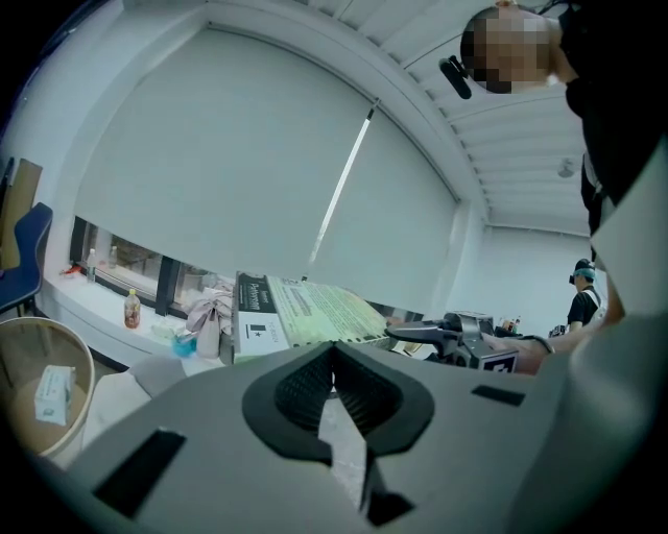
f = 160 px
Looking at this photo, what's the depth of point 189,220? (in mm) Leave out the unit. 647
Looking at this photo, what's the depth of point 275,128? (in mm) Leave out the unit. 755
am i right that point 287,136 is further from camera than point 412,175 no
